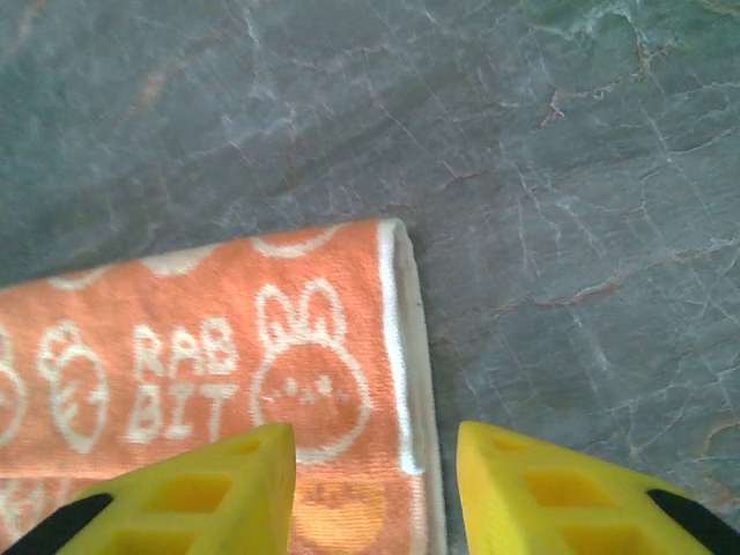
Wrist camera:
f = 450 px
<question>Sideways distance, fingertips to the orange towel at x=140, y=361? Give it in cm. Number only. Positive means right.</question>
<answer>-10.1</answer>
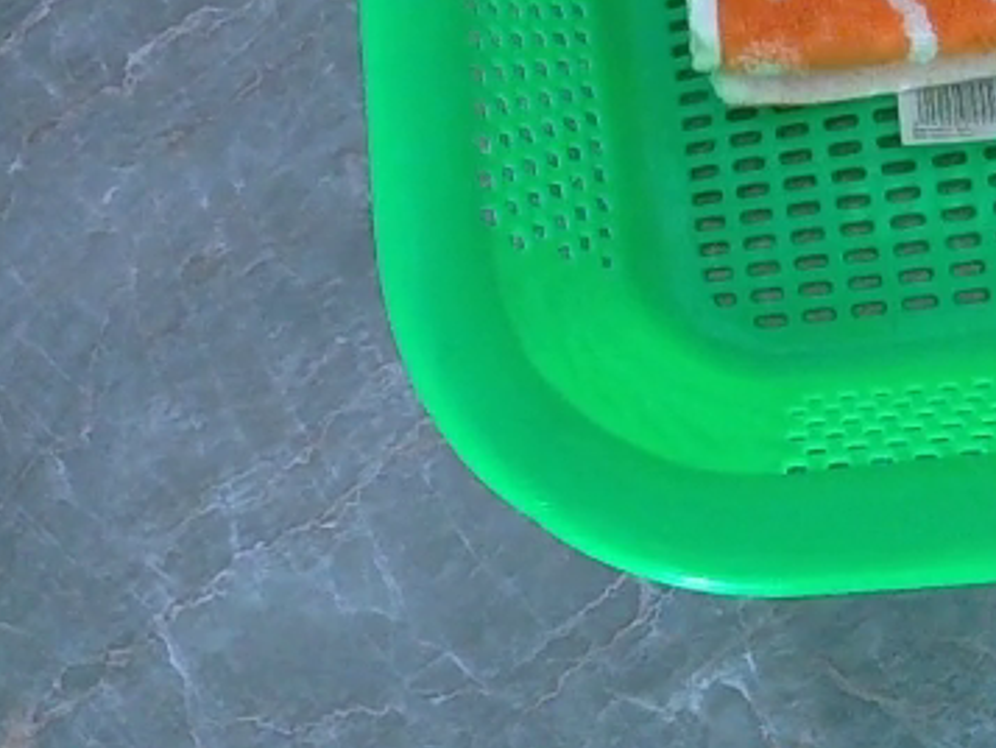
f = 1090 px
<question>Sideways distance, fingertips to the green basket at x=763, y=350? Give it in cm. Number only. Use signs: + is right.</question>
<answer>6.6</answer>
